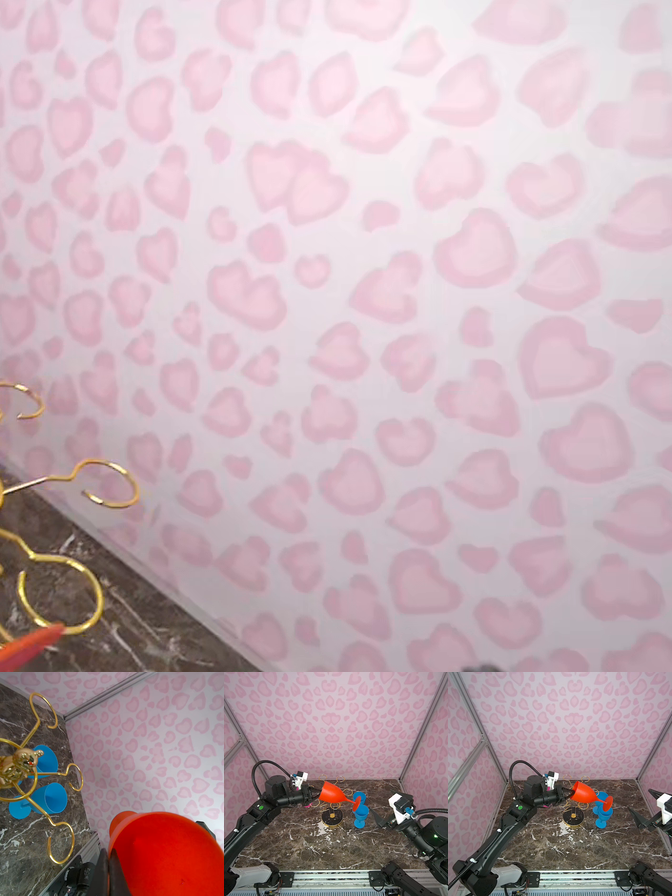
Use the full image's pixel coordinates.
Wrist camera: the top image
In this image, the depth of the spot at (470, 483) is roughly 72.7 cm.
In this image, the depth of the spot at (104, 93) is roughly 74.6 cm.
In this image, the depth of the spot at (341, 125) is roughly 69.8 cm.
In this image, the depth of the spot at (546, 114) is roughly 66.2 cm.
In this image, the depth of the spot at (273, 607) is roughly 80.1 cm.
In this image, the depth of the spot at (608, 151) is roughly 65.7 cm.
